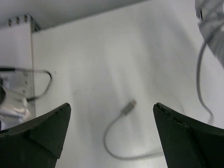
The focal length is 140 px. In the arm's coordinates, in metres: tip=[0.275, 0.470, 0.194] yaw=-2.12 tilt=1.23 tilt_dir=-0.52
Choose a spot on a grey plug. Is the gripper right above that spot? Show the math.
Grey plug: at (129, 107)
Going straight down, the gripper lands at: (118, 125)
Error right in the image ~ 0.027 m
Error up in the image ~ 0.044 m
Image right, in the arm's axes = (cos(yaw), sin(yaw)) = (cos(-2.12), sin(-2.12)) = (-0.522, -0.853)
Image up, in the arm's axes = (-sin(yaw), cos(yaw)) = (0.853, -0.522)
Move = error right * image right + error up * image up = 0.027 * (-0.522, -0.853) + 0.044 * (0.853, -0.522) = (0.023, -0.046) m
New position = tip + move = (0.275, 0.470) + (0.023, -0.046) = (0.298, 0.424) m
Distance to move = sqrt(0.023**2 + (-0.046)**2) = 0.051 m
Lined up (within 0.02 m)? 0.051 >= 0.02, so no
